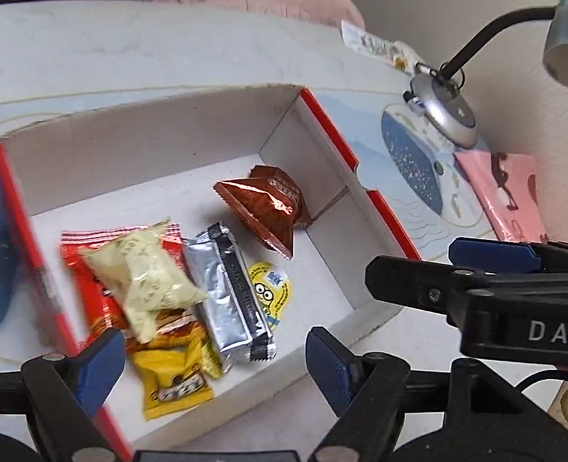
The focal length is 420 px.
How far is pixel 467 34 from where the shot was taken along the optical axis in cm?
84.7

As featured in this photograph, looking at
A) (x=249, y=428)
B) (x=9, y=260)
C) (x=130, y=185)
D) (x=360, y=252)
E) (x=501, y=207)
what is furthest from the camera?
(x=501, y=207)

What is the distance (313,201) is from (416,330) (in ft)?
0.650

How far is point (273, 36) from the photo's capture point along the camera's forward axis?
0.615m

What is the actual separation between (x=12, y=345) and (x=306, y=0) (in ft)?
2.556

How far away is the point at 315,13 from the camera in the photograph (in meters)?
0.755

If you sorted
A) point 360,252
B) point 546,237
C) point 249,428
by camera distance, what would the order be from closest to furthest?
1. point 249,428
2. point 360,252
3. point 546,237

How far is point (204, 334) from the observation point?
1.022 ft

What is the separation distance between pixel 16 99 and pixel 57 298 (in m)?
0.270

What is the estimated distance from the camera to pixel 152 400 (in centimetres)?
27.9

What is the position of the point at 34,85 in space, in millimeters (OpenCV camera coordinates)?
(-257, -158, 363)

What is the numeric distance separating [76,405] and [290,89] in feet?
1.156

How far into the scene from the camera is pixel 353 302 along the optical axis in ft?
1.393

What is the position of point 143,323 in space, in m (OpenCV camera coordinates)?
(-0.091, 0.061, 0.258)

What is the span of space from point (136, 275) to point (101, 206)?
0.386ft

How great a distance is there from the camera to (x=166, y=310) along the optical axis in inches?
11.48

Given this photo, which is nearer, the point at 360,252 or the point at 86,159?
the point at 86,159

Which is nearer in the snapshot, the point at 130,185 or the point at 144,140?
the point at 144,140

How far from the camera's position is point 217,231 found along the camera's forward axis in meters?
0.362

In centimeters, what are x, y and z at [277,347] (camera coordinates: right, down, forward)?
(-0.5, 10.4, 36.6)

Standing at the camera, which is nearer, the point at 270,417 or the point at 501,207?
the point at 270,417

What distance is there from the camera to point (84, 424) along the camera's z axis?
65 millimetres

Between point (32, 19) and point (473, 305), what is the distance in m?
0.546
